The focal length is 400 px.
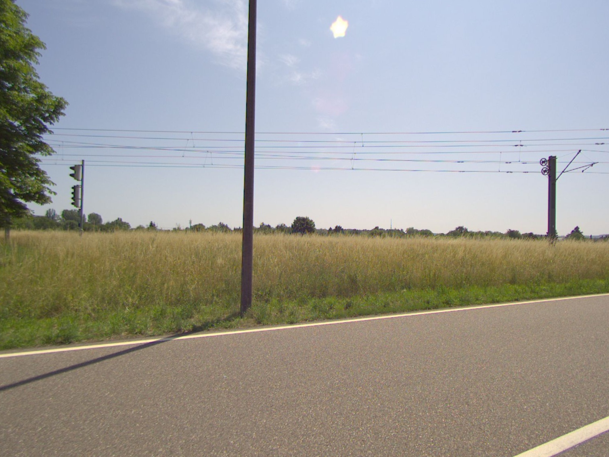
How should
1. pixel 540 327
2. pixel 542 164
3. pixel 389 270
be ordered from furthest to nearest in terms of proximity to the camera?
pixel 542 164 → pixel 389 270 → pixel 540 327

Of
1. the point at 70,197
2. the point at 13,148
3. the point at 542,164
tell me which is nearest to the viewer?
the point at 13,148

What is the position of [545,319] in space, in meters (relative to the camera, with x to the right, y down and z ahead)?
(4.24, 1.54, 7.03)

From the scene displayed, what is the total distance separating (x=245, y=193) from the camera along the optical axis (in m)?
7.23

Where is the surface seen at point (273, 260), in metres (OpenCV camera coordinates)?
(-0.86, 0.83, 10.83)

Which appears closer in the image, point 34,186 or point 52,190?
point 34,186

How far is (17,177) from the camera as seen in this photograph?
12.9 m

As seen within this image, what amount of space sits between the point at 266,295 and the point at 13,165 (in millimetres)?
9845

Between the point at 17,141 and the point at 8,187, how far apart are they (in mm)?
1305

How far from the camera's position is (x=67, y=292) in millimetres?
7108

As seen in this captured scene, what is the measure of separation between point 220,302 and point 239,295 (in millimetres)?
602

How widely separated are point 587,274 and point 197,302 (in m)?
13.4

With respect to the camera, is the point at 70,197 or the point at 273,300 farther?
the point at 70,197

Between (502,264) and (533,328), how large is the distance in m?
7.40

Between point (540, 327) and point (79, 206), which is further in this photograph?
point (79, 206)

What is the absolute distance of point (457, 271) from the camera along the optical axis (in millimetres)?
11097

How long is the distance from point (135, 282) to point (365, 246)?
7165 mm

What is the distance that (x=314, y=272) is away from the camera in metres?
9.33

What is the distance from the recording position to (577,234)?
18.3m

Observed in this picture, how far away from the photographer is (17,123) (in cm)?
1268

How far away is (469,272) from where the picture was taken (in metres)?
11.4

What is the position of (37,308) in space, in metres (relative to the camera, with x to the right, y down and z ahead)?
(-4.59, 1.32, 6.74)

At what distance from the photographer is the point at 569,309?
8.16m
